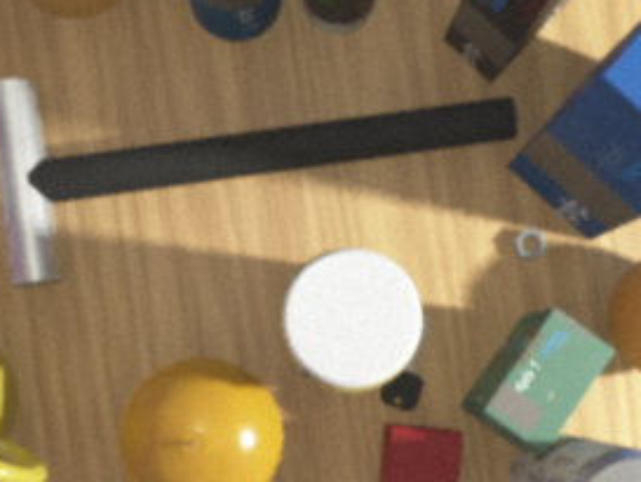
In this image, the depth of the box seen at (536, 379) is roughly 18.4 inches.
In camera coordinates, the spot at (10, 92) has a depth of 20.6 inches.
In camera coordinates, the spot at (320, 330) has a depth of 16.8 inches.
The spot at (320, 330) lies at a distance from the box seen at (536, 379) of about 4.7 inches.
